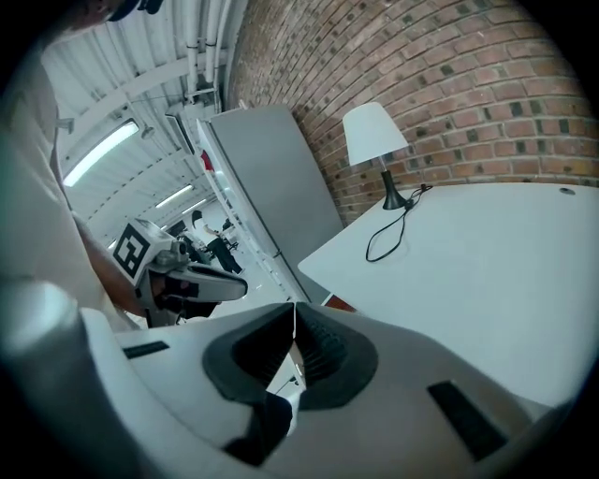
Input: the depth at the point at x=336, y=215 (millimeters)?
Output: The camera is 976 millimeters from the point at x=336, y=215.
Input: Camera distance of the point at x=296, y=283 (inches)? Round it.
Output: The point at x=296, y=283 sits about 34 inches away.
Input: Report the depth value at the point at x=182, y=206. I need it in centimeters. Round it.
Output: Depth: 400 centimeters.
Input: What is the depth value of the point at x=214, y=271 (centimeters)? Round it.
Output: 20 centimeters or so.
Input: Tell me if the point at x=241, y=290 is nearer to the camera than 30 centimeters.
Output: yes
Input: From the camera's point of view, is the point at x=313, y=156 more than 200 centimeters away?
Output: no
